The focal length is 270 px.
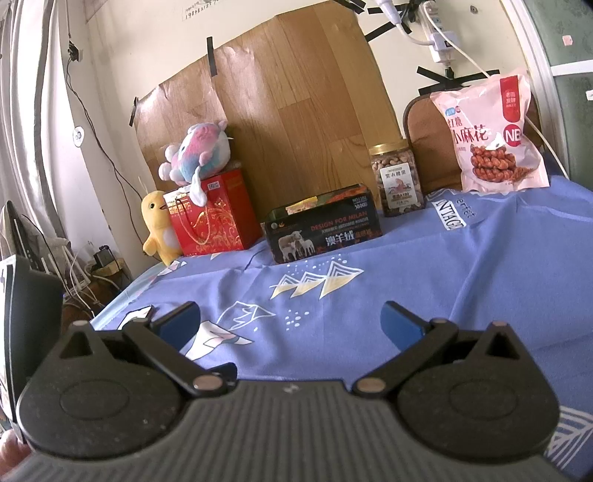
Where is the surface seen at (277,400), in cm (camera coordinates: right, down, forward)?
(-0.2, 3.4, 5.1)

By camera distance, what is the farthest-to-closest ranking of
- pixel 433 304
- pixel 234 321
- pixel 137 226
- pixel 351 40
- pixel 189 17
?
pixel 137 226, pixel 189 17, pixel 351 40, pixel 234 321, pixel 433 304

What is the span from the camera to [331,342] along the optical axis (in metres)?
0.266

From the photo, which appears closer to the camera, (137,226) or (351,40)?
(351,40)

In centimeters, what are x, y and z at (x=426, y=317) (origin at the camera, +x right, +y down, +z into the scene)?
(13.9, 7.9, 24.3)

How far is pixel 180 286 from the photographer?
0.554 metres

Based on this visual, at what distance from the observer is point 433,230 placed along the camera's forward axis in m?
0.407

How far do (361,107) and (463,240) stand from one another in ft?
1.279

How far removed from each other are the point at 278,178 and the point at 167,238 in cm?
35.1

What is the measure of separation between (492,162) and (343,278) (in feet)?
1.239

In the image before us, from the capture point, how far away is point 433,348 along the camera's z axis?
6.7 cm

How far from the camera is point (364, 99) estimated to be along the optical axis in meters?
0.554

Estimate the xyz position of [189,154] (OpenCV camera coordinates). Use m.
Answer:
(-0.227, -0.194, 0.590)

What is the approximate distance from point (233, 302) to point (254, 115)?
18.48 inches

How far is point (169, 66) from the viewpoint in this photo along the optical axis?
64.9 centimetres

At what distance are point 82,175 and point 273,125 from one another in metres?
0.677

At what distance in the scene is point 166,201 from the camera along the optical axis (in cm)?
69.1

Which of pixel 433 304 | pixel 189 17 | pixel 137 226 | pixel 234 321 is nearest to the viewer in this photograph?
pixel 433 304

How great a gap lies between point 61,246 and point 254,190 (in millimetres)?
690

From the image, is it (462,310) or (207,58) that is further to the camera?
(207,58)

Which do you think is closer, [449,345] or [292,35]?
[449,345]

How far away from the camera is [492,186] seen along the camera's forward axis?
0.436 meters

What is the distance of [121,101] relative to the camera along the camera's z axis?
2.425 ft
